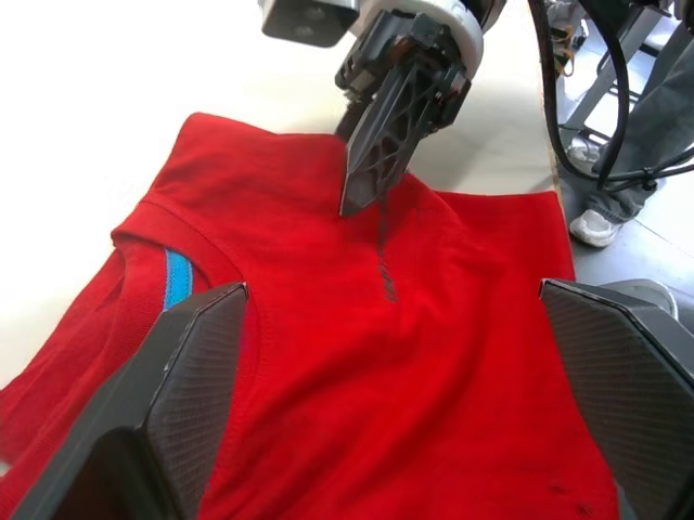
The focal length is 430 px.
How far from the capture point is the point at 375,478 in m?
0.147

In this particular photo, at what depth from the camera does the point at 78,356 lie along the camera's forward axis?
0.569ft

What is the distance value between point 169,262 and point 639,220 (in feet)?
4.009

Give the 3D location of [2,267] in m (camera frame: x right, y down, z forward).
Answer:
(-0.167, 0.004, 0.204)

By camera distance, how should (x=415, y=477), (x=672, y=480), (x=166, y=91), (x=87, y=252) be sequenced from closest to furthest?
(x=672, y=480)
(x=415, y=477)
(x=87, y=252)
(x=166, y=91)

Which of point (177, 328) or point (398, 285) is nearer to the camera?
point (177, 328)

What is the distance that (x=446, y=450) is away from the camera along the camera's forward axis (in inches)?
6.15

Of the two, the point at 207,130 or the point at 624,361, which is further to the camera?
the point at 207,130

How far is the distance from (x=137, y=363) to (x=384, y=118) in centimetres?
14.7

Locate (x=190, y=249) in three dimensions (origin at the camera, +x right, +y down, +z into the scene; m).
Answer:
(-0.075, -0.004, 0.202)

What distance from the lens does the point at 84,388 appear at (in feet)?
0.517

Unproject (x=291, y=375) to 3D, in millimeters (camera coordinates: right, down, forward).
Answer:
(-21, 44, 160)

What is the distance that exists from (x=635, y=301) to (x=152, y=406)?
8.0cm

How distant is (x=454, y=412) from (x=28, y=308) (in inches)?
7.53

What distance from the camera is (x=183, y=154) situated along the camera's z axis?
23.1 centimetres

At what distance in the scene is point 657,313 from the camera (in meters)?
0.070

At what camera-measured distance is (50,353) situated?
175 mm

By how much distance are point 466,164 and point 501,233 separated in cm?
6.3

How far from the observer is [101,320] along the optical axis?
18.3cm

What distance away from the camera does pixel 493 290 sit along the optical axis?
0.203 meters

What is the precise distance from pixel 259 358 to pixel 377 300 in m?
0.057

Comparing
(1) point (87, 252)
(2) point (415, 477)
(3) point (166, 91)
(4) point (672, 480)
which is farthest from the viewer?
(3) point (166, 91)

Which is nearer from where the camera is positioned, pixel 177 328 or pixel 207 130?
pixel 177 328
